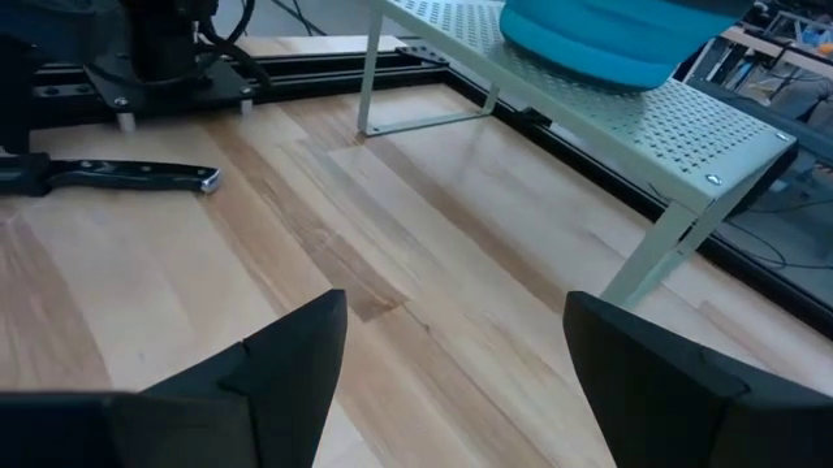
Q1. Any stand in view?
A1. yes

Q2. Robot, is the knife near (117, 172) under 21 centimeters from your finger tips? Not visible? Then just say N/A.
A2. no

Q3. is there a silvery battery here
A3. no

